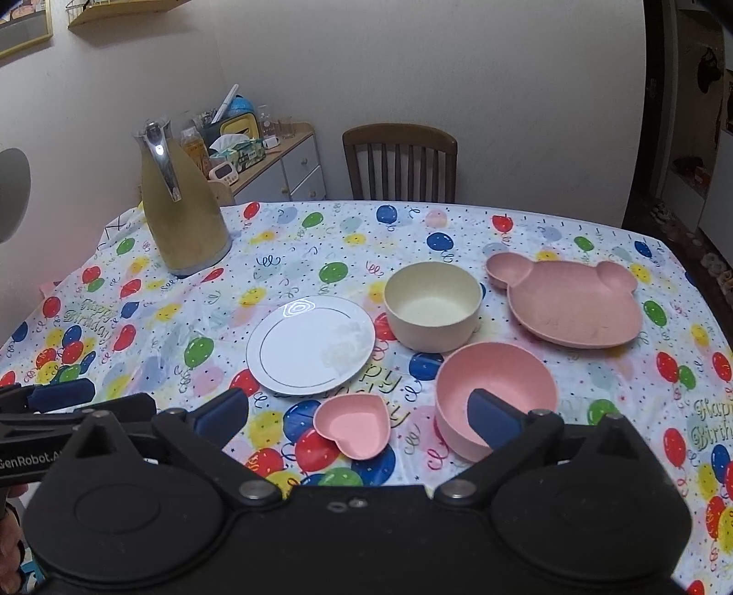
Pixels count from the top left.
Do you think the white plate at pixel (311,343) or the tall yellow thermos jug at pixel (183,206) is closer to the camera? the white plate
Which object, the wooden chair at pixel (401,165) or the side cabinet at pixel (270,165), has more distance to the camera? the wooden chair
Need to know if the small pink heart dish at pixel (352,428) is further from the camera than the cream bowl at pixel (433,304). no
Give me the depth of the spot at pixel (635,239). about 19 in
